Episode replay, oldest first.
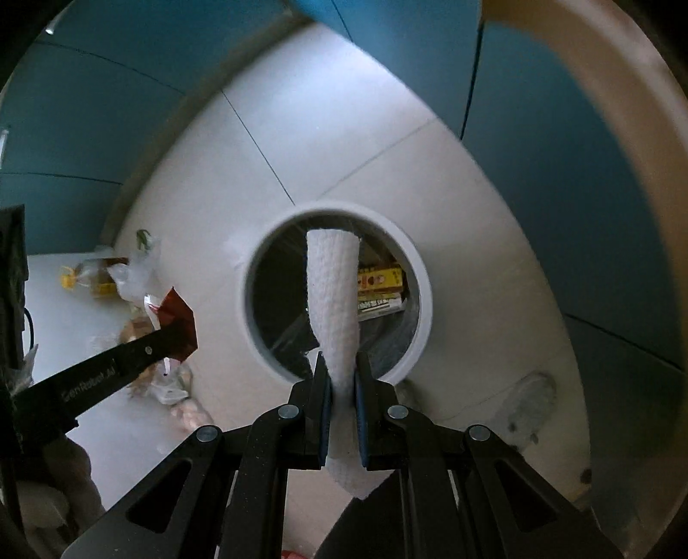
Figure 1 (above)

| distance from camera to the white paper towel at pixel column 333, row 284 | 4.3 inches |
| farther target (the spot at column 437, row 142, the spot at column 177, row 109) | the spot at column 177, row 109 |
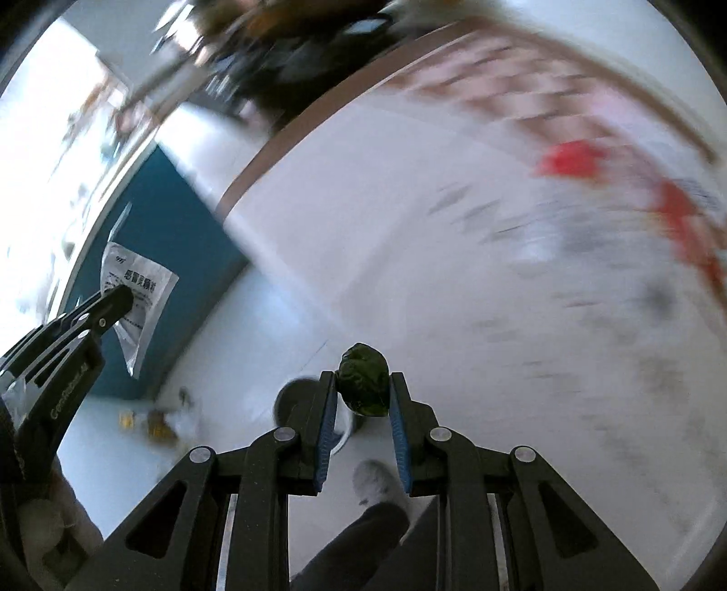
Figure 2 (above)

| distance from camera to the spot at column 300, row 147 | 9.7 inches |
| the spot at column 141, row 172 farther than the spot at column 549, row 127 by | 16.8 inches |
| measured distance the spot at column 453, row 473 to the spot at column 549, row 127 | 11.2 inches |
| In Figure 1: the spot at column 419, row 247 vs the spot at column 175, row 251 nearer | the spot at column 419, row 247 |
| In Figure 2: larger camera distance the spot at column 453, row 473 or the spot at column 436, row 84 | the spot at column 436, row 84 |
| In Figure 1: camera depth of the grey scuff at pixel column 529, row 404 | 17.7 inches |
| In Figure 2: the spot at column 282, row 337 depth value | 43.3 inches |
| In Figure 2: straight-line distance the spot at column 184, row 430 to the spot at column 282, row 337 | 24.8 inches |
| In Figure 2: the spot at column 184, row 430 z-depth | 37.8 inches |
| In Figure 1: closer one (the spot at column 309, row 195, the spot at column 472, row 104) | the spot at column 472, row 104 |
